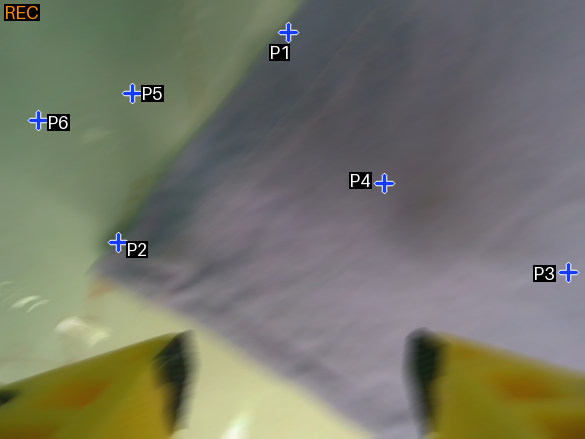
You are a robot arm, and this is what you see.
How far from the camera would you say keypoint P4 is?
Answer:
0.105 m.
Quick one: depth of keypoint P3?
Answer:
0.115 m.
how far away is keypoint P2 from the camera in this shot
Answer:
0.112 m.
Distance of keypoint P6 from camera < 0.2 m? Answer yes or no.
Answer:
Yes.
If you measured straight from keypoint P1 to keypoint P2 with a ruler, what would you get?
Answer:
0.080 m.
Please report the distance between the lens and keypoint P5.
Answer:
0.096 m.
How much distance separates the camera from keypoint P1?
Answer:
0.091 m.
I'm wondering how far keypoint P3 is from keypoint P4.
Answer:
0.069 m.
